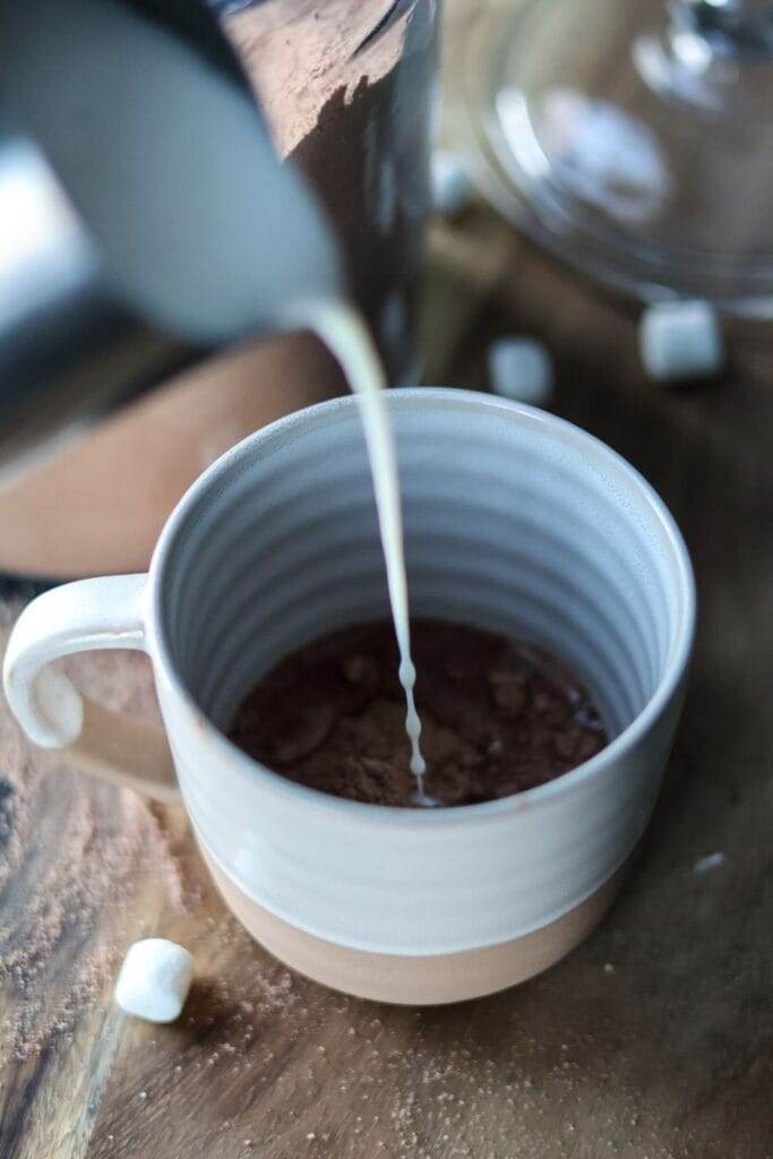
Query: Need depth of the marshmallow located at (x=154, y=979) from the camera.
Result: 364 millimeters
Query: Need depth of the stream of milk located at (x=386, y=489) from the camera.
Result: 338 millimeters
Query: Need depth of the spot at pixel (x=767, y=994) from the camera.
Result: 373 millimeters
